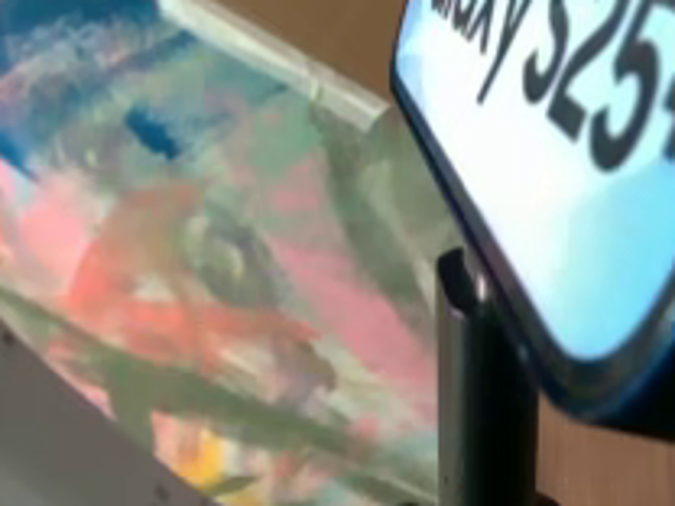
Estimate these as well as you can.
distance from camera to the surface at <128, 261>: 111 cm.
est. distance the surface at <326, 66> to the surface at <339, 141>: 9 cm.
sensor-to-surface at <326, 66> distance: 91 cm.
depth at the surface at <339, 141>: 97 cm.
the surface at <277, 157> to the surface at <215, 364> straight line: 29 cm.
